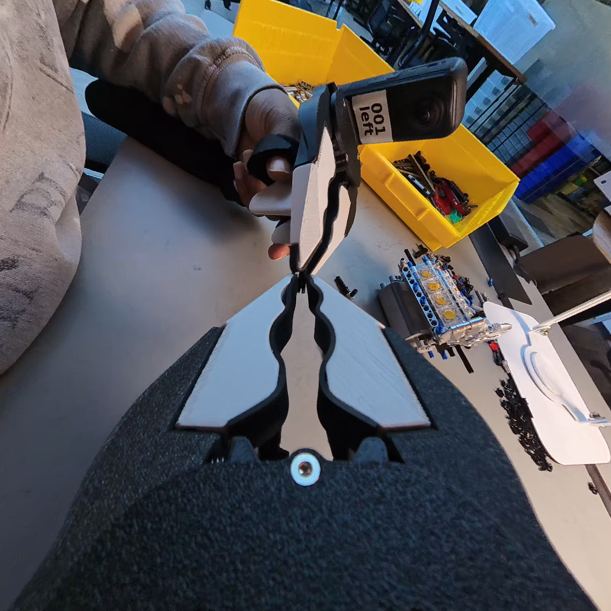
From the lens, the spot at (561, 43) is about 3612mm away.
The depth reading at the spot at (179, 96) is 251mm.
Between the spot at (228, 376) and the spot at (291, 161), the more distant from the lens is the spot at (291, 161).
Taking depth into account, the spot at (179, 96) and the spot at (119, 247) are 168mm apart.
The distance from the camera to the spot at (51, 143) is 159mm.
